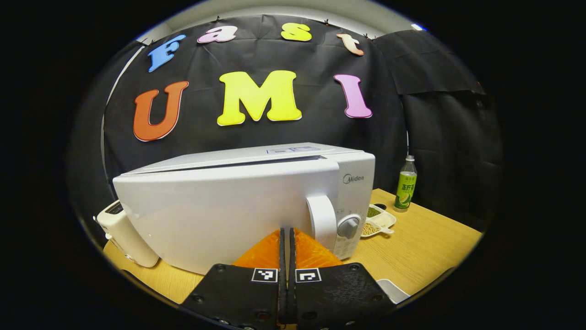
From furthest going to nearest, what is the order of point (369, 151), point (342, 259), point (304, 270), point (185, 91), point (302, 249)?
point (369, 151), point (185, 91), point (342, 259), point (302, 249), point (304, 270)

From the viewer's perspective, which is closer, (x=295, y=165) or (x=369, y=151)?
(x=295, y=165)

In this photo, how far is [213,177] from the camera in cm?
11.9

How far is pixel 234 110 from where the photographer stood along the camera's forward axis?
0.501 meters

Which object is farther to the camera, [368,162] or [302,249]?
[368,162]

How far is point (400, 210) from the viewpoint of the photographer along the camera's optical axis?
35.5 centimetres

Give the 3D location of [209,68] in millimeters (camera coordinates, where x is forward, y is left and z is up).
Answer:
(422, 357, 487)

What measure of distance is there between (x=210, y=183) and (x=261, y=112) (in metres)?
0.493

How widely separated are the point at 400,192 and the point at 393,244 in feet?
0.661

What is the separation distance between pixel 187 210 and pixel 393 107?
94.6 cm

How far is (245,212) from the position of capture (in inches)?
5.18

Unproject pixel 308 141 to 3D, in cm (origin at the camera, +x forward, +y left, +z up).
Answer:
(58.7, -7.1, 11.9)

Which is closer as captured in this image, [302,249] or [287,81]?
[302,249]

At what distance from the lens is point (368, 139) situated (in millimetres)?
650

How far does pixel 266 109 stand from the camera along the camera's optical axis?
1.769 feet

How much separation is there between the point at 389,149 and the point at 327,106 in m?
0.425

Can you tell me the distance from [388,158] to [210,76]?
3.204 feet

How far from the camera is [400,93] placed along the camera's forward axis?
57.2 centimetres

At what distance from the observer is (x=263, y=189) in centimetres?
13.0

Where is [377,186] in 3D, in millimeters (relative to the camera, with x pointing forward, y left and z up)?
(685, -466, -115)

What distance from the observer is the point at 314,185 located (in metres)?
0.139

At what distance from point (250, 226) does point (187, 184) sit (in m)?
0.079

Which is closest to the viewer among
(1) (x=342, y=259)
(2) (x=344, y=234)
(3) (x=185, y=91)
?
(2) (x=344, y=234)
